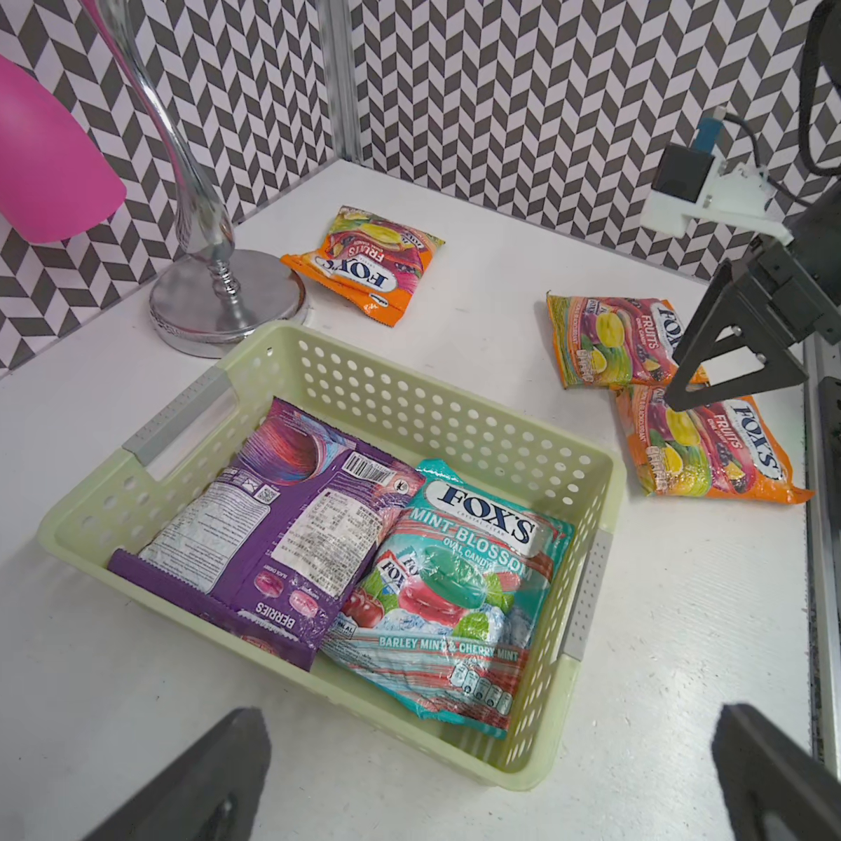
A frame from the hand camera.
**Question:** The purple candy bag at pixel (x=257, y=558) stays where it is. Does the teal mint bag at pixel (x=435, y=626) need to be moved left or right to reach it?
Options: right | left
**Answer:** left

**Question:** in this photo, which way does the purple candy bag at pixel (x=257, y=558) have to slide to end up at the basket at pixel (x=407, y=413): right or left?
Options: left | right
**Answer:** right

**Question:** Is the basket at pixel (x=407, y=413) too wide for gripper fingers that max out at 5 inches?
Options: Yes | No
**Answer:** Yes

